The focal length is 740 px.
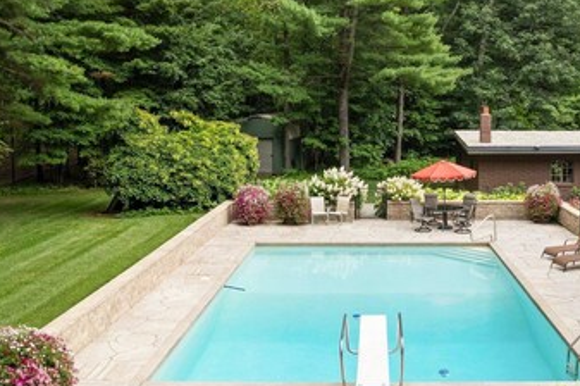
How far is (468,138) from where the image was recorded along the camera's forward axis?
2356 cm

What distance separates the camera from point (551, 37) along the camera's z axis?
32772 mm

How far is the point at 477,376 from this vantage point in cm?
961

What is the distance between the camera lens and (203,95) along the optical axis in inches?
1093

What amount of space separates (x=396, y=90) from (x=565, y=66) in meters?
7.85

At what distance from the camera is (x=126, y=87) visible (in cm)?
2830

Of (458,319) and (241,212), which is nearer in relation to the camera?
(458,319)

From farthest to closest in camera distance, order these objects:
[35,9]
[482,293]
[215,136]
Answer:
[215,136] → [35,9] → [482,293]

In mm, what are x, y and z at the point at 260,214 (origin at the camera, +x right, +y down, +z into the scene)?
(-703, 522, 19056)

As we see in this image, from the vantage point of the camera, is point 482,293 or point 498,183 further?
point 498,183

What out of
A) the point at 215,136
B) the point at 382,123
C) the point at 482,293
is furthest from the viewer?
the point at 382,123

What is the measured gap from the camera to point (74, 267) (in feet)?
45.9

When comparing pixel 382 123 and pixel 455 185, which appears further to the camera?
pixel 382 123

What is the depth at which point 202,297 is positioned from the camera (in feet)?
40.5

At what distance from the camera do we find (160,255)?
13595 mm

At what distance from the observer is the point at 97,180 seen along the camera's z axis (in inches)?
1056

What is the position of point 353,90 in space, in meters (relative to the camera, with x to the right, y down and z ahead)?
(2.65, -4.26, 30.65)

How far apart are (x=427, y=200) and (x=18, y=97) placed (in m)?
10.5

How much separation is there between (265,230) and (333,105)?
14.4 meters

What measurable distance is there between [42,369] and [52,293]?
493 cm

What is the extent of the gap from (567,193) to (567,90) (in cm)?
1348

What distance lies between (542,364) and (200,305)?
5.20 m

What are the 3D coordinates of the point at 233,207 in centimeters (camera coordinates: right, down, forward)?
(-142, 35, 1946)
